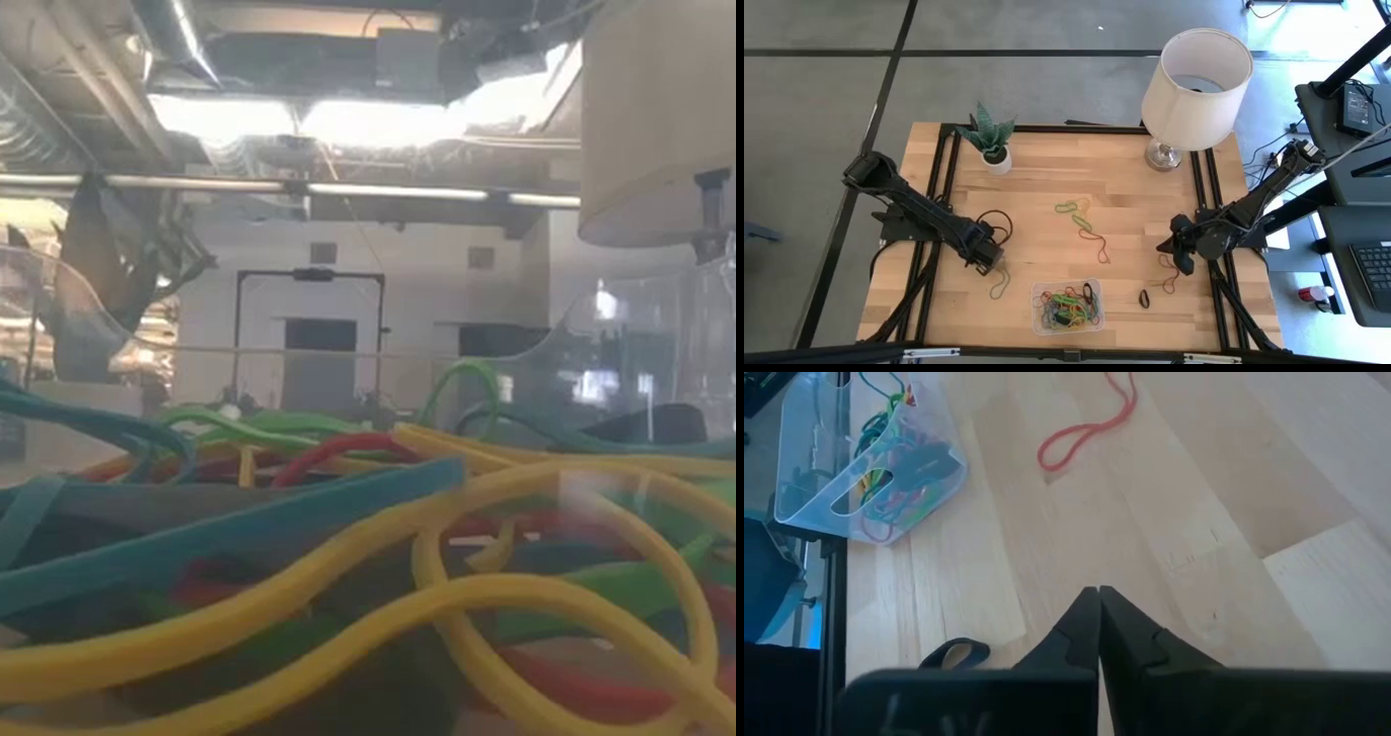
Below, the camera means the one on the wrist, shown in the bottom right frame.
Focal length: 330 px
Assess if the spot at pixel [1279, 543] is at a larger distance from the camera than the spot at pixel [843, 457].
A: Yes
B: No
B
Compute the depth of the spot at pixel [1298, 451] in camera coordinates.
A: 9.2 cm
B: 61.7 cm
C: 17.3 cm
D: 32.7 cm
C
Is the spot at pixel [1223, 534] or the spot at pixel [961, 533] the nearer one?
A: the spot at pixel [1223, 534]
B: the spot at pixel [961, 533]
A
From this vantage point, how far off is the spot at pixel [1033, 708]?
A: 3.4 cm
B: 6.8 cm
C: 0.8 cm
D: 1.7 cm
A
